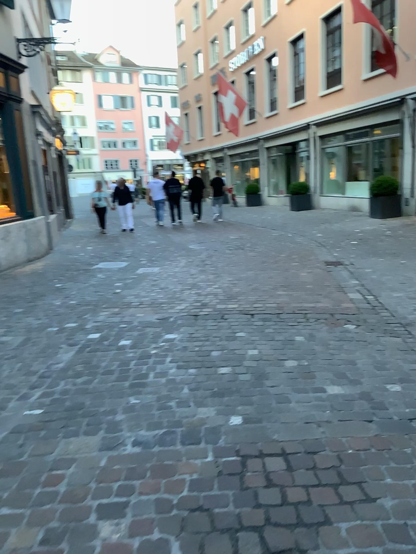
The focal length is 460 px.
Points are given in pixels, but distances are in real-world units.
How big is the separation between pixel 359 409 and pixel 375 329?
4.44ft

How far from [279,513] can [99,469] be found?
819 mm

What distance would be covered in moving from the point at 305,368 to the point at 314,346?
40cm

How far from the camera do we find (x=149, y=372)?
3.06 meters

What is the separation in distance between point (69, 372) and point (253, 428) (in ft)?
4.75

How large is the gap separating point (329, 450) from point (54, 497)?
1.21 meters

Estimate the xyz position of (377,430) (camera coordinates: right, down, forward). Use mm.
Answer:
(833, 784, 2252)

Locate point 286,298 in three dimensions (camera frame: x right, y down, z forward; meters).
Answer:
(0.81, 0.28, 4.70)

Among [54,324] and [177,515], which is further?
[54,324]

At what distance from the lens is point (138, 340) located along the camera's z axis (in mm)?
3703

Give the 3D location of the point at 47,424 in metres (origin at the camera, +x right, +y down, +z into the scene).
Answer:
(-0.86, 0.83, 2.47)

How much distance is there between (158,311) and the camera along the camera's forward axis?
4.46 m

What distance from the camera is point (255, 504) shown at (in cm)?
177

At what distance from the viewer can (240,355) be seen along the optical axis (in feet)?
10.7

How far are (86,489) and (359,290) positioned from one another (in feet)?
12.2

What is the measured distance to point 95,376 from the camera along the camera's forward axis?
3045 mm

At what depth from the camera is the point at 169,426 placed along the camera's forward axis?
7.80 ft

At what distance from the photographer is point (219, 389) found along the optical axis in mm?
2758

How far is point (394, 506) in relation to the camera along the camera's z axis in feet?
5.65
